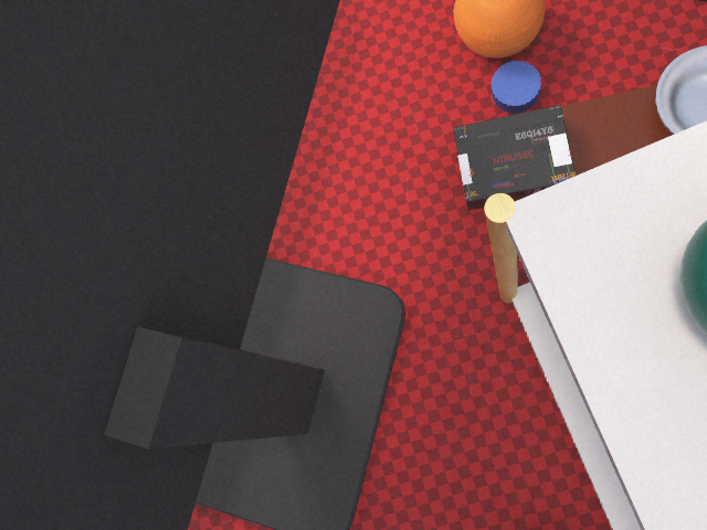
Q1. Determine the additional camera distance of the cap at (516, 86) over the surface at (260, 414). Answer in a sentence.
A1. The cap at (516, 86) is 5.3 in farther back.

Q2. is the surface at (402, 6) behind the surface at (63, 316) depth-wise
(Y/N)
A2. Y

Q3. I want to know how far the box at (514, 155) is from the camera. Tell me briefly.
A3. Looks like 23.2 in.

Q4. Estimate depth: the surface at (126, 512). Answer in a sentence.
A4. The depth is 15.5 in.

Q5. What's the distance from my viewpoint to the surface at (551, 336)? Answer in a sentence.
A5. It's 22.3 in away.

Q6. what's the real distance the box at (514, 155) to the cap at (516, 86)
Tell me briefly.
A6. Approximately 2.7 in.

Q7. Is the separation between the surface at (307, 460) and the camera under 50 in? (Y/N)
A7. Y

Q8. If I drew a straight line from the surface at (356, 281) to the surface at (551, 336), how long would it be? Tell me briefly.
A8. Looks like 6.7 in.

